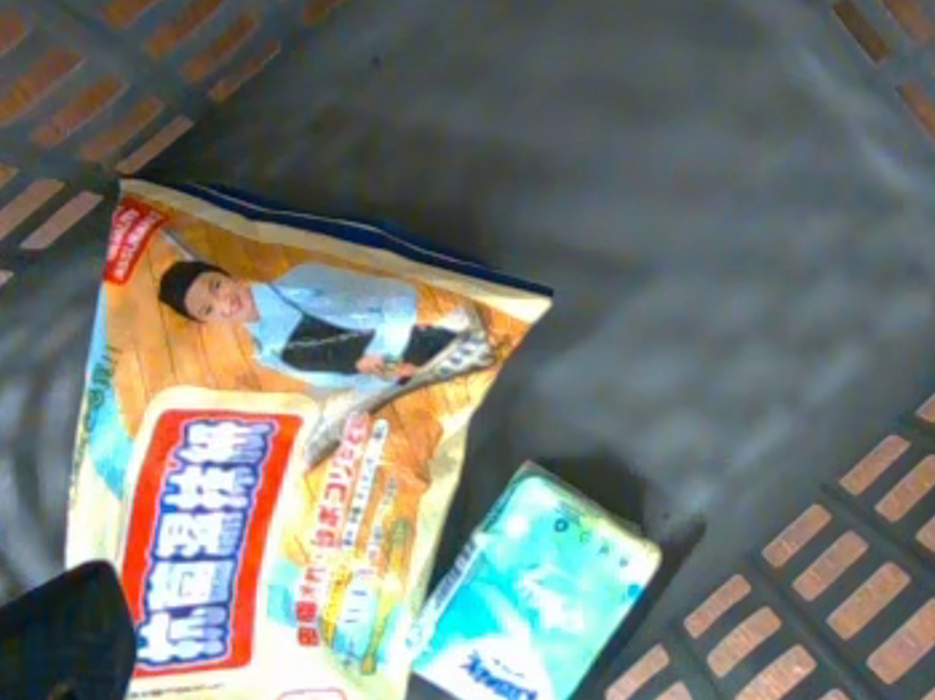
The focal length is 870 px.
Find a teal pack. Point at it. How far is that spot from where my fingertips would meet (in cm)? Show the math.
Where the fingertips would meet: pixel (557, 606), depth ≈ 9.5 cm
Teal pack: pixel (535, 599), depth ≈ 28.3 cm
Forward = object depth - fingertip depth = 28.3 - 9.5 = 18.8 cm
Right of the fingertips ≈ -0.9 cm
Down from the fingertips ≈ 6.4 cm
Distance = sqrt(forward^2 + right^2 + down^2) = sqrt(18.8^2 + (-0.9)^2 + 6.4^2) = 19.9 cm
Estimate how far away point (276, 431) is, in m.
0.255
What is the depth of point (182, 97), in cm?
24.9
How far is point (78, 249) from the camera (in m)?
0.275
